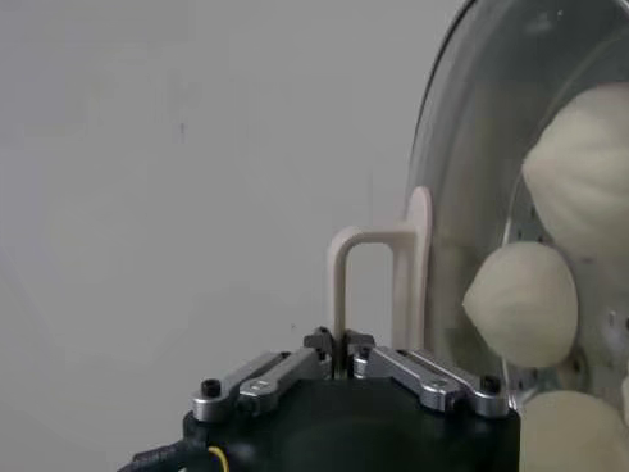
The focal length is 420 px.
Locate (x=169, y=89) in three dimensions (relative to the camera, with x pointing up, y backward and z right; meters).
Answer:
(0.162, -0.469, -0.161)

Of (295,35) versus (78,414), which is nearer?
(295,35)

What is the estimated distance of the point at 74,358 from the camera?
1.666 feet

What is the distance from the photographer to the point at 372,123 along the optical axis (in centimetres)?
48.0

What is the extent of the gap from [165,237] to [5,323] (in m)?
0.229

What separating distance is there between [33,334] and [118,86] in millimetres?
312

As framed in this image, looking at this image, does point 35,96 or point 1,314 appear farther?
point 1,314

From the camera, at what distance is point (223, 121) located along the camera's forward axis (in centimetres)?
47.4

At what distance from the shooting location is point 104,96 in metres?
0.469

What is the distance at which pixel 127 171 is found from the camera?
0.479 meters

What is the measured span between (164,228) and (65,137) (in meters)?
0.149

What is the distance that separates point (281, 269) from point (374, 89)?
0.757 feet

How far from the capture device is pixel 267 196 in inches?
19.15

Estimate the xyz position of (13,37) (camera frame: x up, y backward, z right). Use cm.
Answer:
(21.7, -46.1, -33.1)

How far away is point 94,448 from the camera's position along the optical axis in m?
0.520

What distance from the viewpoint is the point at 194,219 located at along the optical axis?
1.596 feet

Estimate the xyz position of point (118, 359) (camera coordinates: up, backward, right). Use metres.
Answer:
(-0.150, -0.507, -0.239)

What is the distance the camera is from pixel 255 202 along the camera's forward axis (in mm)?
487

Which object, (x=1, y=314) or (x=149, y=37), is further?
(x=1, y=314)

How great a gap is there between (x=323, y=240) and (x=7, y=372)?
42.3 centimetres

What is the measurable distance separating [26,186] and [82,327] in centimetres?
17.6
